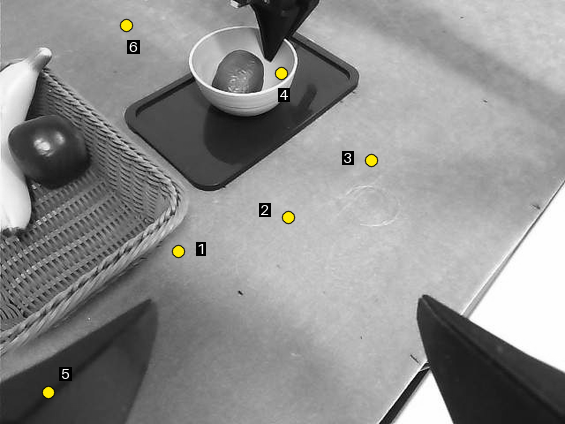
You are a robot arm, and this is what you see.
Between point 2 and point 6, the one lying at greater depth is point 6.
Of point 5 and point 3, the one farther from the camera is point 3.
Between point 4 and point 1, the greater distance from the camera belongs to point 4.
